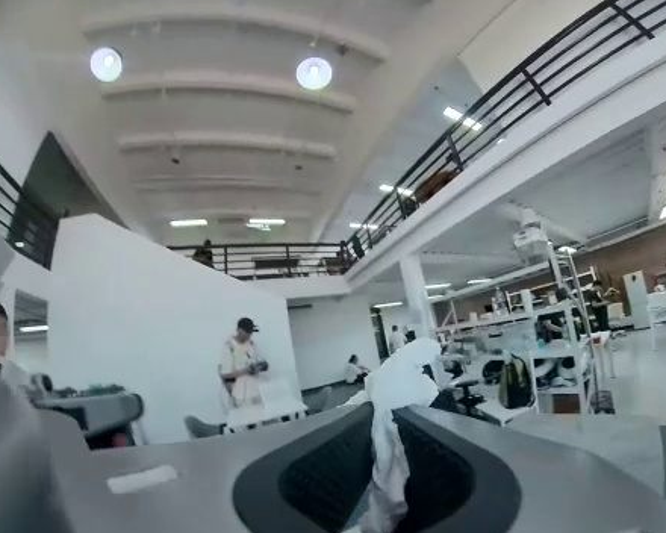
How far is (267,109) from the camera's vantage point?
15.720ft

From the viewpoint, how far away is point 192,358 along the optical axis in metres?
2.79

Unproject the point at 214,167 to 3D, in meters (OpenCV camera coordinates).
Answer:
(-3.211, -2.632, 5.955)

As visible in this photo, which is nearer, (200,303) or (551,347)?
(551,347)

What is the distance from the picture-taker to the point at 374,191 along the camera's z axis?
24.245 feet

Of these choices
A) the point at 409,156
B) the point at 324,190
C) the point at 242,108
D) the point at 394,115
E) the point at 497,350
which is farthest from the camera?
the point at 324,190

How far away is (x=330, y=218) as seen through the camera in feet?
22.80

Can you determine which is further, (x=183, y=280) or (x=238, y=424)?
(x=183, y=280)

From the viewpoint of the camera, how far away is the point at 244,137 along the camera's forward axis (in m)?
5.27

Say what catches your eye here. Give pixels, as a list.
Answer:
- crumpled white scrap [395,379]

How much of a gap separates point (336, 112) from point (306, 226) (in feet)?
15.19

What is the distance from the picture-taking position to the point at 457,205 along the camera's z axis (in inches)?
91.23

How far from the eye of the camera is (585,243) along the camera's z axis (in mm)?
3406

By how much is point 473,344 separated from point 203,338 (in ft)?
11.21

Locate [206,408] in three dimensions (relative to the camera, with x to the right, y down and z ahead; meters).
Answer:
(-1.752, 1.762, 2.638)

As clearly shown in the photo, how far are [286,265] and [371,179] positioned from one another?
143.35 inches

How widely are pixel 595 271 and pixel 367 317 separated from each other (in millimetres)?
6078

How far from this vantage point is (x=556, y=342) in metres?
1.50
